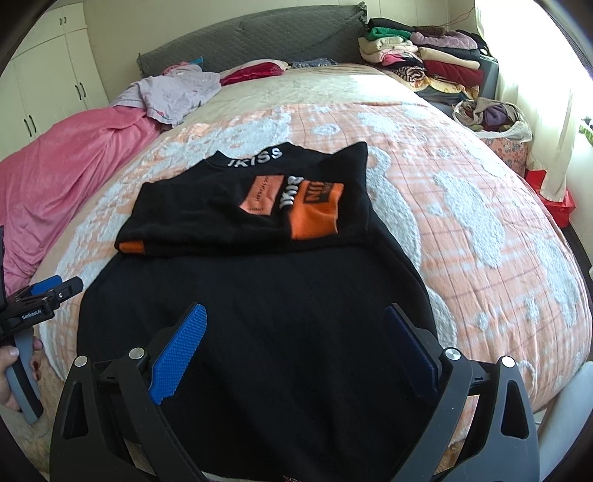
Question: Measured from the camera, is point (310, 370) farther than the black garment near (259, 315)? (yes/no)
Answer: no

Question: If I'm looking through this camera, how far away is the bed near (463, 156)?
Answer: I'd estimate 0.332 m.

Question: Is point (480, 197) or is point (329, 346) the farther one from the camera?
Answer: That's point (480, 197).

Question: Give an estimate of the distance between the bed near (463, 156) and the black garment near (259, 315).
Answer: Estimated: 0.454 m.

Question: Estimate the true distance between point (369, 399) and point (329, 346).
Answer: I'd say 0.056 m.

